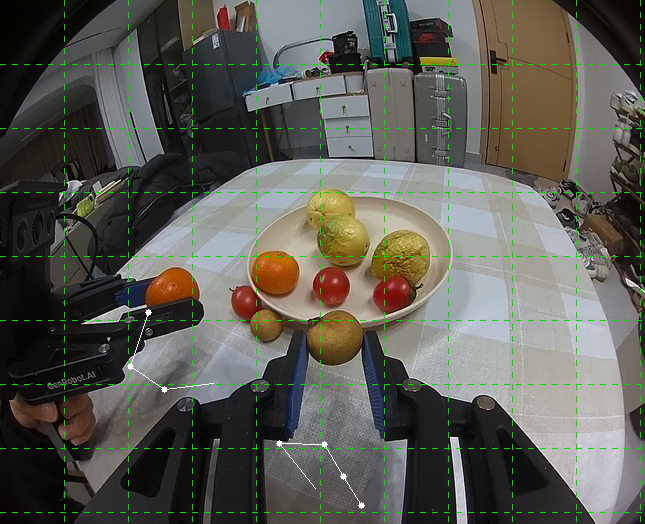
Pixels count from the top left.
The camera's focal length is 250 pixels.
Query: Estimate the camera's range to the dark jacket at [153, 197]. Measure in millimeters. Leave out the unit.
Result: 586
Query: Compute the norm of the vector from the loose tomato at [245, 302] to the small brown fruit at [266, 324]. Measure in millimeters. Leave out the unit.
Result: 31
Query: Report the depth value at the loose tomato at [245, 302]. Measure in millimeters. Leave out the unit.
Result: 194
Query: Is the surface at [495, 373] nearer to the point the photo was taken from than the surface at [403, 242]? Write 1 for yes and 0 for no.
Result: 1
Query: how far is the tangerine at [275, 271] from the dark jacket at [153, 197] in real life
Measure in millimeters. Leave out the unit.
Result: 688
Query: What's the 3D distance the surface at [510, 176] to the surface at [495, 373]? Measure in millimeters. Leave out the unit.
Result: 2089
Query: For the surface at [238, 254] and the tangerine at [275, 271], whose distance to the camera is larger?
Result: surface at [238, 254]
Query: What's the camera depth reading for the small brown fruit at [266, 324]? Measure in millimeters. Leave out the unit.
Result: 178
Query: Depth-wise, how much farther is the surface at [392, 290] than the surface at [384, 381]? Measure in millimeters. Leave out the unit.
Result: 92
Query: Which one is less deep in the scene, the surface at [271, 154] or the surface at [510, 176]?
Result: surface at [510, 176]
